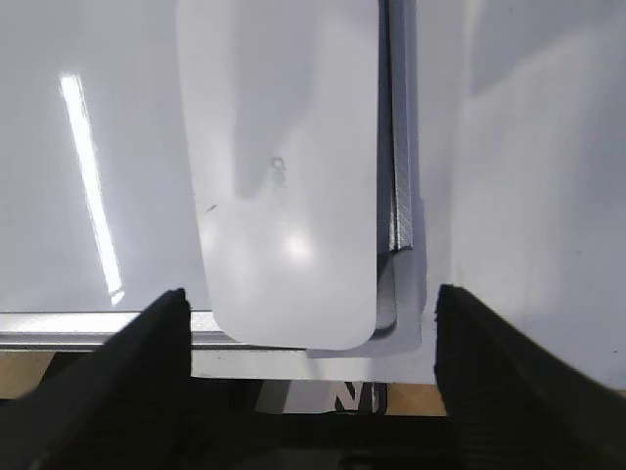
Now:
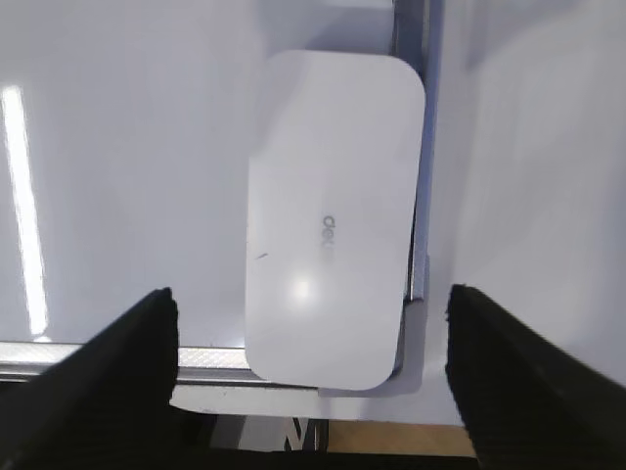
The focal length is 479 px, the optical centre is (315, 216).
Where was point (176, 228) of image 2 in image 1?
[141, 186]
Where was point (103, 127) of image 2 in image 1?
[51, 82]
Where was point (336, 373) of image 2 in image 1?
[312, 333]
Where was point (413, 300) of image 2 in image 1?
[401, 249]
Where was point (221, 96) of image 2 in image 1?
[165, 33]
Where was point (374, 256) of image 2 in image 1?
[334, 199]
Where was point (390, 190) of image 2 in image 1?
[345, 120]
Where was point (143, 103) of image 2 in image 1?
[86, 50]
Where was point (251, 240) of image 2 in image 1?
[197, 191]
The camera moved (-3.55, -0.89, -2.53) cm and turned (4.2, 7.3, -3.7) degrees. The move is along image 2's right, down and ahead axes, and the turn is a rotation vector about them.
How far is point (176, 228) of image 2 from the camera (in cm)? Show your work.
Same point in image 1: (141, 186)
Lens distortion: small
With the camera's turn undone = (141, 186) rotated by (-4.2, -7.3, 3.7) degrees = (70, 207)
Disparity in x = 70 - 176 = -106 px
Pixels from centre = 70 - 315 = -245 px
Depth = (focal length · move right - pixels from centre · move ahead) / disparity = (479 · (-3.55) - (-245) · (-2.53)) / (-106) = (-1700.45 - 619.85) / (-106) = -2320.3 / (-106) = 21.9 cm
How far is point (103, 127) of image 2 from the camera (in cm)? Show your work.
Same point in image 1: (51, 82)
Lens distortion: small
With the camera's turn undone = (51, 82) rotated by (-4.2, -7.3, 3.7) degrees = (-20, 90)
Disparity in x = -20 - 103 = -123 px
Pixels from centre = -20 - 315 = -335 px
Depth = (focal length · move right - pixels from centre · move ahead) / disparity = (479 · (-3.55) - (-335) · (-2.53)) / (-123) = (-1700.45 - 847.55) / (-123) = -2548 / (-123) = 20.7 cm
